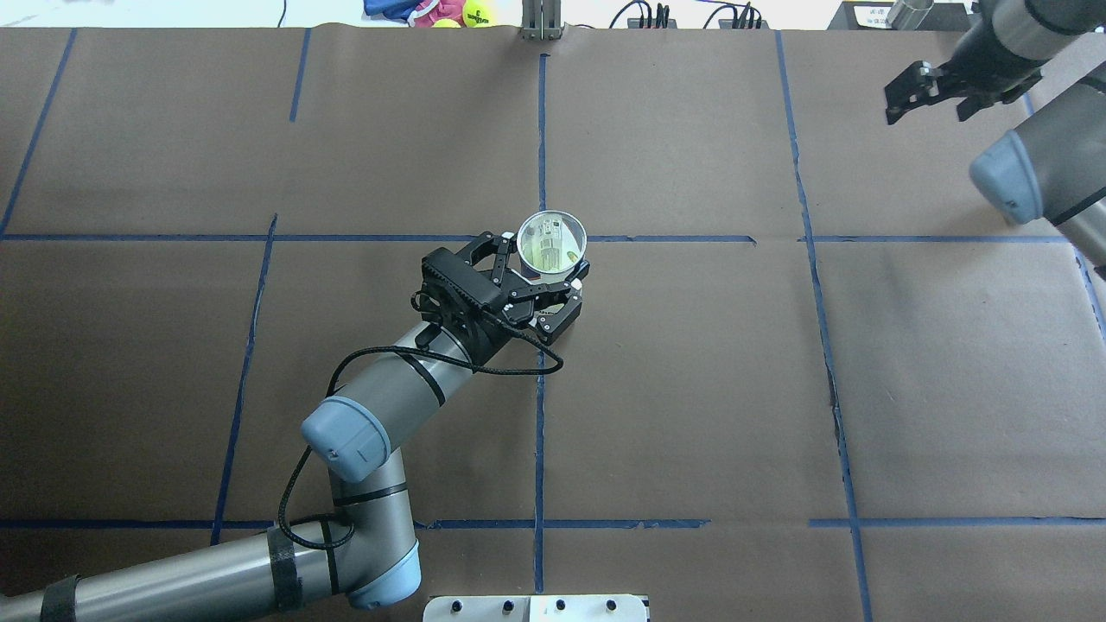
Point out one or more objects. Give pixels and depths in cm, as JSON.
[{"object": "spare tennis ball on desk", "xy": [474, 13], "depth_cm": 112.2}, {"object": "small metal cup", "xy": [904, 14], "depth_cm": 107.2}, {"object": "aluminium frame post", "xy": [541, 21], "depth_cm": 99.2}]
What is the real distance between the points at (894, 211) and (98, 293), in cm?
117.4
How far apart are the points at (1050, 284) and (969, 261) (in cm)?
11.8
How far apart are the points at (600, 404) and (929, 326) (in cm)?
48.2
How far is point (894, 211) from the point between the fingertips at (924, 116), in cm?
19.7
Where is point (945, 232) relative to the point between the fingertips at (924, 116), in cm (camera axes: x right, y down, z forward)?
12.2, 12.7, 14.7
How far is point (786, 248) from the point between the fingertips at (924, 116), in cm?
23.7
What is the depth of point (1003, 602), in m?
0.732
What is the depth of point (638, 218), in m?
0.907
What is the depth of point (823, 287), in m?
0.870
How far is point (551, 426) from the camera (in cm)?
79.5
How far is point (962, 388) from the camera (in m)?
0.823
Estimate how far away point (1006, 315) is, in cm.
85.7
